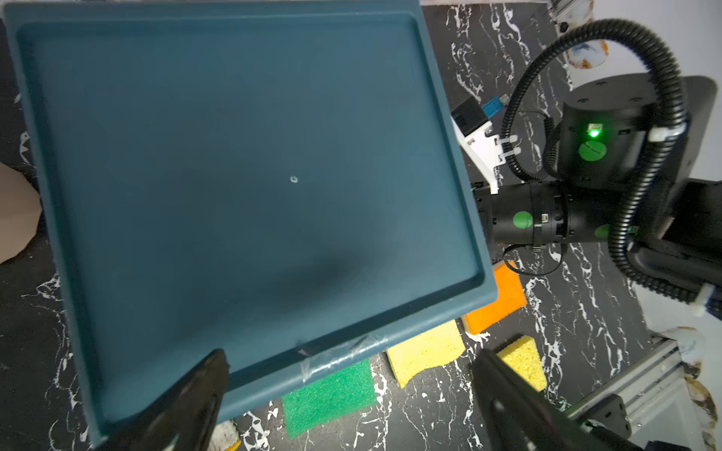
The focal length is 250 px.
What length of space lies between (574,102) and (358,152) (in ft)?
0.545

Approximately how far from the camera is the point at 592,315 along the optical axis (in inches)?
18.54

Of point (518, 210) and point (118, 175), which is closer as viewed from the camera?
point (118, 175)

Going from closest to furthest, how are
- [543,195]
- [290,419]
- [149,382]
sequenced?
[149,382], [543,195], [290,419]

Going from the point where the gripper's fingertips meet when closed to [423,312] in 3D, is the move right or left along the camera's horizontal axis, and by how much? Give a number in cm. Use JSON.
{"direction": "right", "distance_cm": 3.9}

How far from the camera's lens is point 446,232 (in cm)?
14.9

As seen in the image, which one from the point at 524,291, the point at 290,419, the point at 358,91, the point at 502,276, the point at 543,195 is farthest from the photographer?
the point at 524,291

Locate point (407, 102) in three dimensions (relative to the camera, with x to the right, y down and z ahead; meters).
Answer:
(0.033, -0.067, 0.153)

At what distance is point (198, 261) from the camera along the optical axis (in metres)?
0.116

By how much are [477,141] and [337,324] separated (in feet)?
0.704

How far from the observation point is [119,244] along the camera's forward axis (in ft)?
0.358

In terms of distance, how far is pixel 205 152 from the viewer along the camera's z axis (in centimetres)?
12.4

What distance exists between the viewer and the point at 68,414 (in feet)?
0.861

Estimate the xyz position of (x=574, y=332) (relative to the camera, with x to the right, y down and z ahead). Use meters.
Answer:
(0.402, 0.190, 0.455)

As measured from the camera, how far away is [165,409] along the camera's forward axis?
0.217 feet

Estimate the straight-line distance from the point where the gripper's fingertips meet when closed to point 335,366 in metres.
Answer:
0.031

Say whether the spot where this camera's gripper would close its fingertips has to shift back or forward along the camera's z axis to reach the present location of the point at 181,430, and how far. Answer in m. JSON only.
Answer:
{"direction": "back", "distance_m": 0.029}

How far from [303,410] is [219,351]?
0.274m

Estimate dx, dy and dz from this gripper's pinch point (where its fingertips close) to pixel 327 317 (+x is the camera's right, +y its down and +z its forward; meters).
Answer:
(-0.013, -0.006, 0.029)

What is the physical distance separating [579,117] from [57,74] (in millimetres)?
292

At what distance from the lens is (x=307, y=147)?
136 mm

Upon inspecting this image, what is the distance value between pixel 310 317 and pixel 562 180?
0.223 metres

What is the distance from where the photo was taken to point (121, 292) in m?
0.107

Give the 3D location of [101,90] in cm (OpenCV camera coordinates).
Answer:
(-11.4, -5.5, 11.4)

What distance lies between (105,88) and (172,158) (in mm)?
40

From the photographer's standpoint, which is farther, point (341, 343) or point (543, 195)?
point (543, 195)

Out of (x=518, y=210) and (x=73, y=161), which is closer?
(x=73, y=161)
